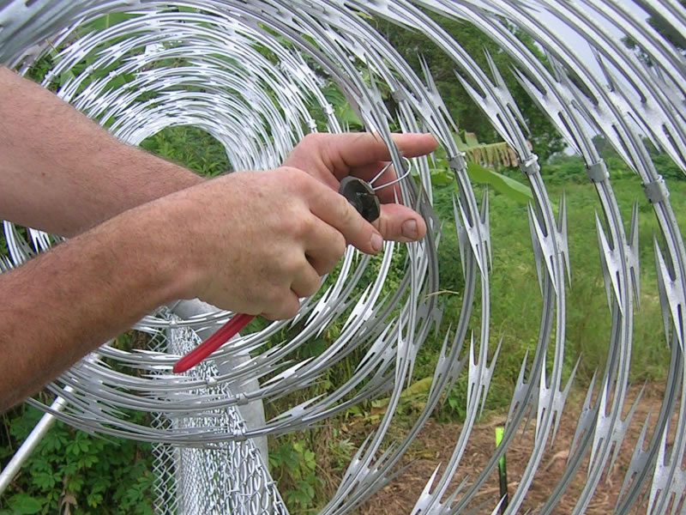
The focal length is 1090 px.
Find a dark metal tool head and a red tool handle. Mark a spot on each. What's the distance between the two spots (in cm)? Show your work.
Dark metal tool head: at (361, 196), depth ~ 94.1 cm
Red tool handle: at (213, 342), depth ~ 89.7 cm
Difference in the image plane ~ 17.4 cm
Depth difference = 94.1 - 89.7 = 4.4 cm
Straight-line distance = sqrt(difference in the image plane**2 + depth difference**2) = sqrt(17.4**2 + 4.4**2) = 17.9 cm
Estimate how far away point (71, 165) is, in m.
1.029
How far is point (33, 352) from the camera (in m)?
0.766
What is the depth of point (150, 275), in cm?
77.9
